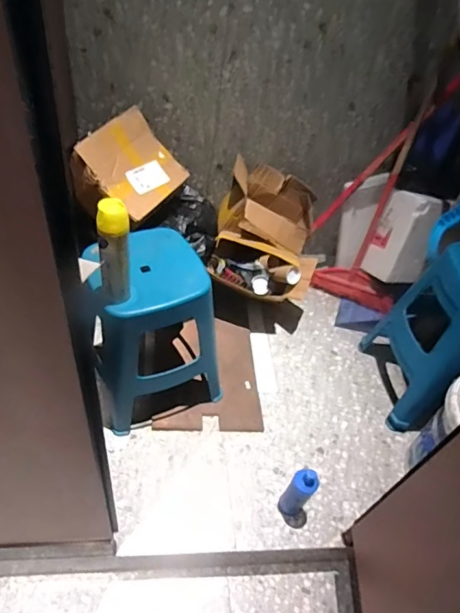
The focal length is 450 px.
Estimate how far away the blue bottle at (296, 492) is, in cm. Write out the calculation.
Edges: (313, 470), (284, 515)
Real size ≈ 13.5 cm
Size in the image = sqrt((313 - 284)^2 + (515 - 470)^2) = 54 px
Distance from the camera = focal length * real size / size in the image = 450 * 13.5 / 54 = 112.5 cm
